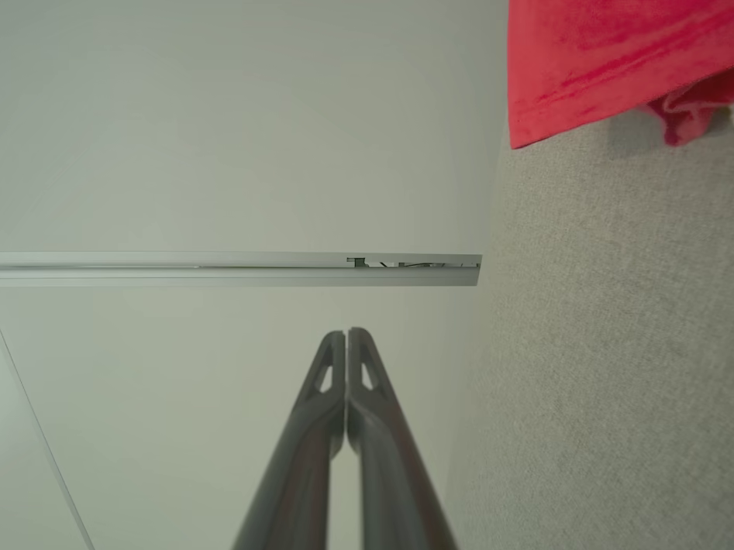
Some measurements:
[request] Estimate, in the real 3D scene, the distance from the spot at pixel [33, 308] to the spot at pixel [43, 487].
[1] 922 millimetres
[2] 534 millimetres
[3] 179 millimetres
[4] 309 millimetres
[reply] 2
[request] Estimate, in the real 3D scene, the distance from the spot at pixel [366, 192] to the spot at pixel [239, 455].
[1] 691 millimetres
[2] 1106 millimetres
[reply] 1
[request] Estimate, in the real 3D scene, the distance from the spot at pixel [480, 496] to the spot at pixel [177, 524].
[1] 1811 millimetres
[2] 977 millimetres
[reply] 2
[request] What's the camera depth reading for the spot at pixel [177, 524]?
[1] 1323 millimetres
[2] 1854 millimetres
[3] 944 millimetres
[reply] 3
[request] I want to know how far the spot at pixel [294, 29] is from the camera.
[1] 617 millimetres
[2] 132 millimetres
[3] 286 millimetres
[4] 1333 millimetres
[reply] 1
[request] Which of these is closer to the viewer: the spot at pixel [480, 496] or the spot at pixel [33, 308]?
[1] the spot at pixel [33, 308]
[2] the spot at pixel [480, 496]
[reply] 2
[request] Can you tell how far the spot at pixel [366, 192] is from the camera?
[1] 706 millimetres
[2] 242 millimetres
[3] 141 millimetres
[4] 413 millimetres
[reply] 1
